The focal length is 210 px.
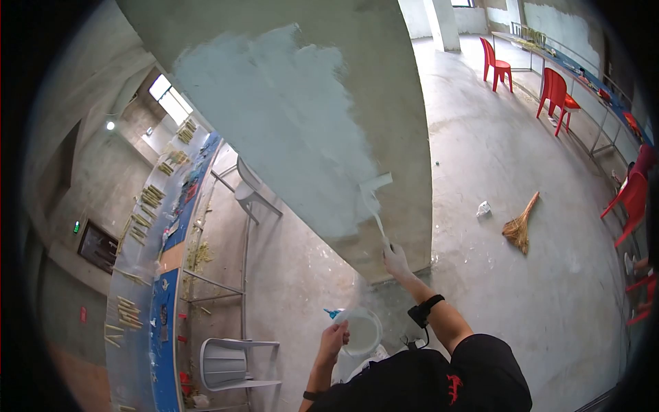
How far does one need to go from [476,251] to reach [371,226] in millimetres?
1069

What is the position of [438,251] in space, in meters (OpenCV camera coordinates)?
(0.767, 0.264, 1.530)

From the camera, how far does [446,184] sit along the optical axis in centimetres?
176.3

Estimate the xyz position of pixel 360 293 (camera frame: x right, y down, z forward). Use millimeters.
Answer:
(155, 590, 1586)

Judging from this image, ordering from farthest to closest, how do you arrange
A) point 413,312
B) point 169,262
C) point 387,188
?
point 169,262
point 387,188
point 413,312

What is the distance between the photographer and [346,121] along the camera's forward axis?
0.46m

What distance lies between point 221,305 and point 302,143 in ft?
7.32

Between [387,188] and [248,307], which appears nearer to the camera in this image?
[387,188]

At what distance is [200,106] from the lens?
0.35m

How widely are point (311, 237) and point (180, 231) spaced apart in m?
1.30

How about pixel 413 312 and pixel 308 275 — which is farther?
pixel 308 275

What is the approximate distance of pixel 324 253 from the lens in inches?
74.50

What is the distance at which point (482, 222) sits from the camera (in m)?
1.47

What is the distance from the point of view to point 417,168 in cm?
61.9

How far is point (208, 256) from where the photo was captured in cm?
245.2

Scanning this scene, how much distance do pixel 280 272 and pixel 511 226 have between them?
2.12 metres

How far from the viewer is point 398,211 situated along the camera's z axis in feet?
2.65

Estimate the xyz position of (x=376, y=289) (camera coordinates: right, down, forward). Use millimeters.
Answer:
(271, 553, 1550)

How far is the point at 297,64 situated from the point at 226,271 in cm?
236.3

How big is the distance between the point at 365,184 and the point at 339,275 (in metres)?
1.23

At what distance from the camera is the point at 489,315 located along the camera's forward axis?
3.656 feet

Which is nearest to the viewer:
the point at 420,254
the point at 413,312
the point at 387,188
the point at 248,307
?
the point at 413,312

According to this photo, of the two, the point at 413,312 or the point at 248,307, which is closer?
the point at 413,312
